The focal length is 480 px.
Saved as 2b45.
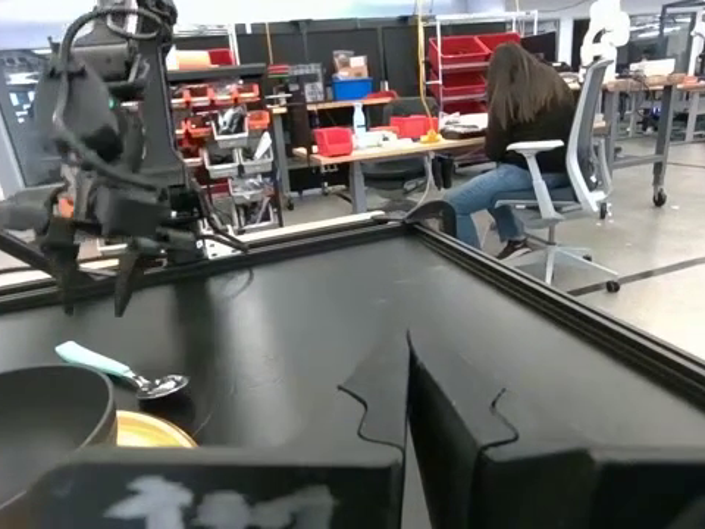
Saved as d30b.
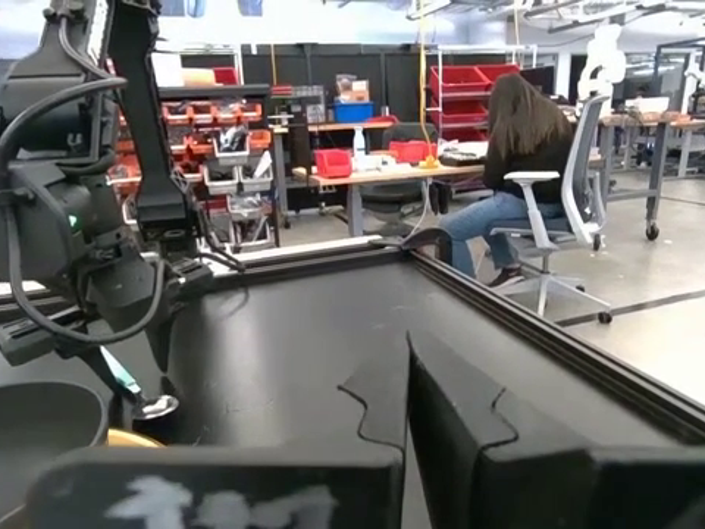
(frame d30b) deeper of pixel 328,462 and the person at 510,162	person at 510,162
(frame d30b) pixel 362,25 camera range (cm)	475.3
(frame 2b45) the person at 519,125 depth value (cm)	208.5
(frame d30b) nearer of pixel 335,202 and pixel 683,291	pixel 683,291
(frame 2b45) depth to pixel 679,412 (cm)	34.6
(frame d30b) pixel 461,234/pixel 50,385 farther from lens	pixel 461,234
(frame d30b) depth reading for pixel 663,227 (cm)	373.3
